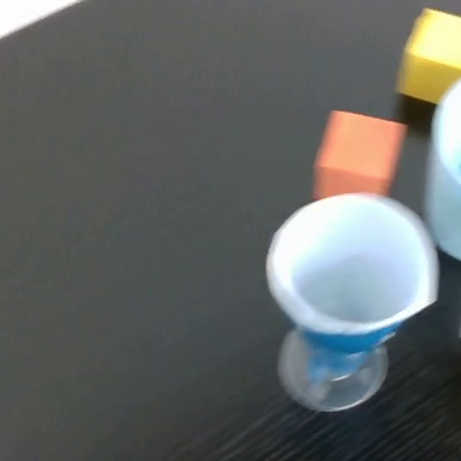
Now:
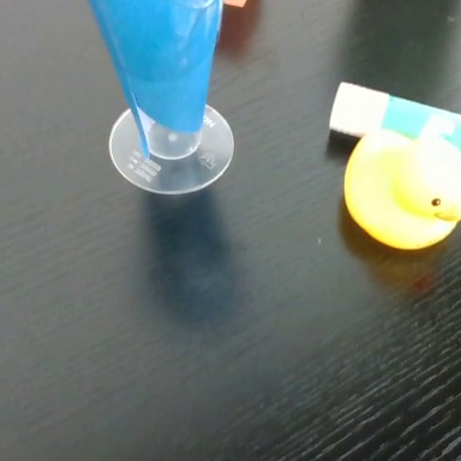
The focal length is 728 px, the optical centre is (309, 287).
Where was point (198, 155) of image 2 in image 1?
[357, 375]
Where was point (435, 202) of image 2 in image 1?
out of view
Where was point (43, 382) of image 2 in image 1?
out of view
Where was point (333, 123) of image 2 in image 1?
out of view
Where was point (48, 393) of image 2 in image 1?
out of view
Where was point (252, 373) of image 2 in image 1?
out of view
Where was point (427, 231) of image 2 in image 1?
out of view
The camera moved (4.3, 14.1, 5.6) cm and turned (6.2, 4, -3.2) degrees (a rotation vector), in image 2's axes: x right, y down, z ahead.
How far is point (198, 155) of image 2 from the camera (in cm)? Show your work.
Match in image 1: (357, 375)
Lens distortion: small
With the camera's turn undone = (357, 375) rotated by (-6.2, -4, 3.2) degrees = (299, 457)
Parallax in y = 457 − 155 = 302 px
Pixels from centre = 457 − 287 = 170 px
Depth = (focal length × move down − pixels from centre × move ahead) ÷ parallax = (728 × 14.1 − 170 × 5.6) ÷ 302 = (10264.8 − 952) ÷ 302 = 9312.8 ÷ 302 = 30.8 cm
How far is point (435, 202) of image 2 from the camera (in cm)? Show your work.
Match in image 1: out of view, so can't triangulate
Depth by eye ≈ 27.5 cm
